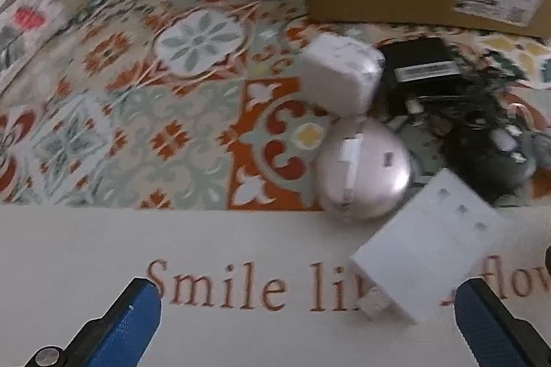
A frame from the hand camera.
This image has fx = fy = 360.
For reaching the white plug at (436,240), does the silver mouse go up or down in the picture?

down

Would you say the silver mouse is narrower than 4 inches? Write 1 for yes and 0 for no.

1

